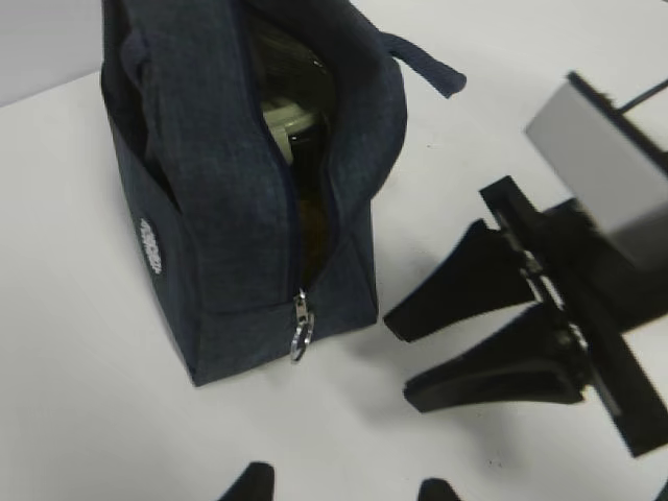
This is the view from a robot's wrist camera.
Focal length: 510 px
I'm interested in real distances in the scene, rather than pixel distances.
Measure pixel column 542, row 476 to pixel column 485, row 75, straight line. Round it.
Around 0.39 m, point to point.
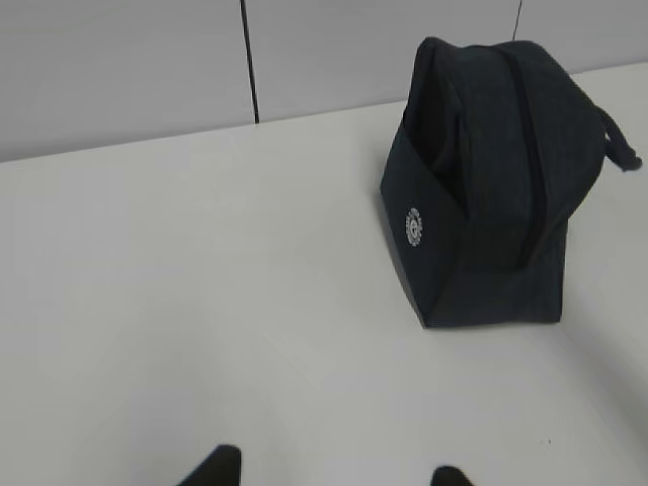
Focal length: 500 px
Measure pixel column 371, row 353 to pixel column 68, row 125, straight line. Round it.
Around 0.49 m, point to point.
